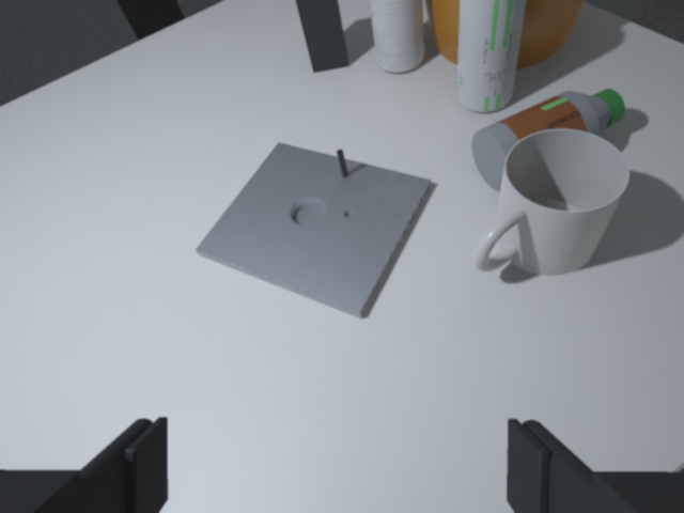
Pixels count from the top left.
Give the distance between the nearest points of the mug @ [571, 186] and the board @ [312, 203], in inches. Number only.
2.5
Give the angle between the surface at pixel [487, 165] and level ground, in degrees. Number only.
90
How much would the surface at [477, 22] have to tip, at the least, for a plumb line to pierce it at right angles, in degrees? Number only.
90
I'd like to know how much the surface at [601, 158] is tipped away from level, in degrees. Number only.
90
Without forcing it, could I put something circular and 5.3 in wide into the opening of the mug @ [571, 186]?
no
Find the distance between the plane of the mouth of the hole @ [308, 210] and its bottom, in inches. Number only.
0.3
